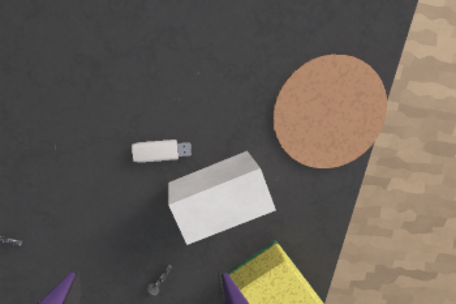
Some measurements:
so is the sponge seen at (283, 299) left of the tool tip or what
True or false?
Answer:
False
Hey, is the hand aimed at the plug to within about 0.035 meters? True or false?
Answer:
True
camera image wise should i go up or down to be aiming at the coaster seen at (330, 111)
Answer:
The answer is up.
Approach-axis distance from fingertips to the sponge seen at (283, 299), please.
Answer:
That'd be 0.192 meters.
